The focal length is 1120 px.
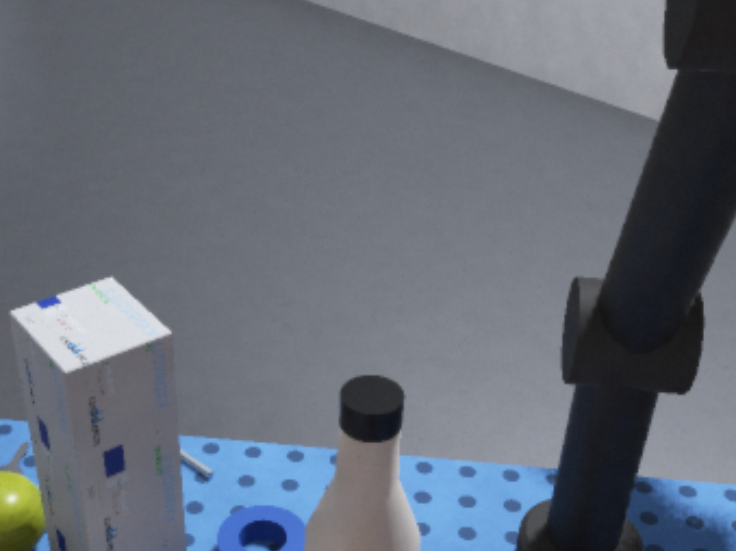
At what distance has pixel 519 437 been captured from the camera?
2070 mm

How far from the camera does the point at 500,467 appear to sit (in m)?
0.82

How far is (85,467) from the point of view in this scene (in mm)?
612

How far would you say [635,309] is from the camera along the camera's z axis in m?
0.58

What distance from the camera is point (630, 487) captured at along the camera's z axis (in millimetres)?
678

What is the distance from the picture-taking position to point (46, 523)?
0.70m
